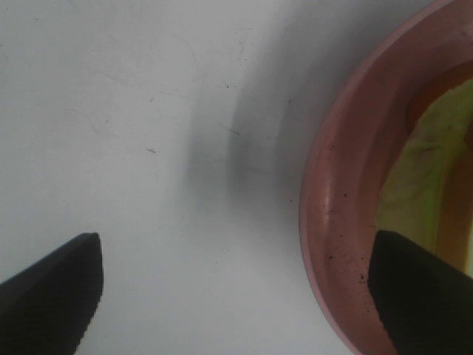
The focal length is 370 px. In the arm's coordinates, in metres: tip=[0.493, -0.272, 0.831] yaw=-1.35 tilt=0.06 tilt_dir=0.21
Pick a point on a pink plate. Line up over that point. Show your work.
Pink plate: at (362, 136)
Spot straight below the gripper: (233, 177)
Gap right in the image ≈ 0.064 m
Gap up in the image ≈ 0.024 m
Image right, in the arm's axes = (cos(yaw), sin(yaw)) = (cos(-1.35), sin(-1.35)) = (0.219, -0.976)
Image up, in the arm's axes = (-sin(yaw), cos(yaw)) = (0.976, 0.219)
Move = gap right * image right + gap up * image up = 0.064 * (0.219, -0.976) + 0.024 * (0.976, 0.219) = (0.037, -0.057) m
Goal = tip + move = (0.493, -0.272) + (0.037, -0.057) = (0.530, -0.329) m
Distance to move = sqrt(0.037^2 + (-0.057)^2) = 0.068 m
Lined up already (within 0.02 m)? 0.068 >= 0.02, so no
